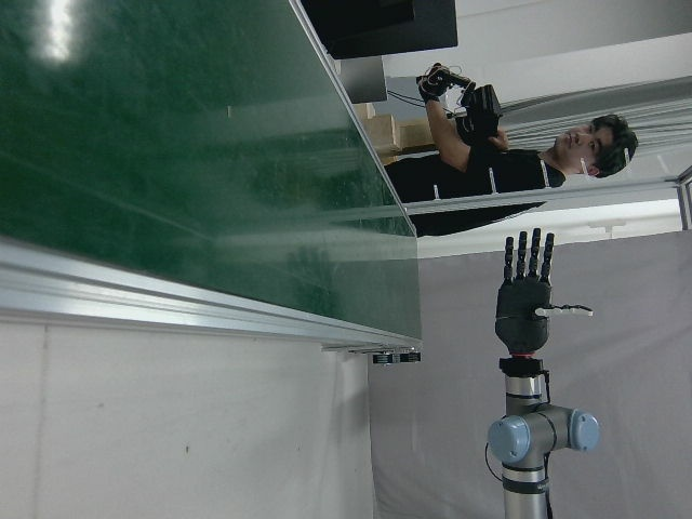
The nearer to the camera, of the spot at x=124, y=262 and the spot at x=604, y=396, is the spot at x=124, y=262.
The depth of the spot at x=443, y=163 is 176.7 cm.
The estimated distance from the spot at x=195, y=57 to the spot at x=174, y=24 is 1.9 cm.
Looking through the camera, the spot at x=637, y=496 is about 126.7 cm away.
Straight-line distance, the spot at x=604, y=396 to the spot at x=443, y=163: 89.9 cm.
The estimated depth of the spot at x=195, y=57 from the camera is 24.7 cm.
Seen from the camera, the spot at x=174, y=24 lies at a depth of 23.0 cm.
